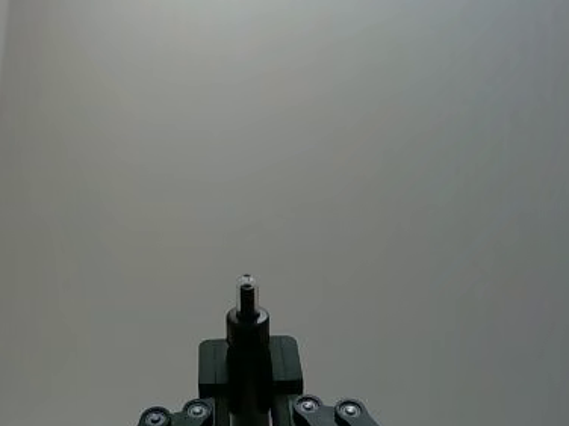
Give the depth of pixel (494, 123) relative to the camera. Answer: 0.486m.
Tell me the distance from the viewpoint to pixel (192, 109). Answer: 0.642m.
Tell me if pixel (477, 23) is nearer to the camera than 0.7m. Answer: Yes.
I'd like the distance from the camera to pixel (486, 154). Answer: 0.487m.
What's the z-distance of pixel (518, 198) from the camera? Answer: 0.473m.
Find the distance between pixel (118, 411) and the camera. Answer: 0.662m.
If I'm looking through this camera, how far away is pixel (285, 135)? Answer: 0.584m.
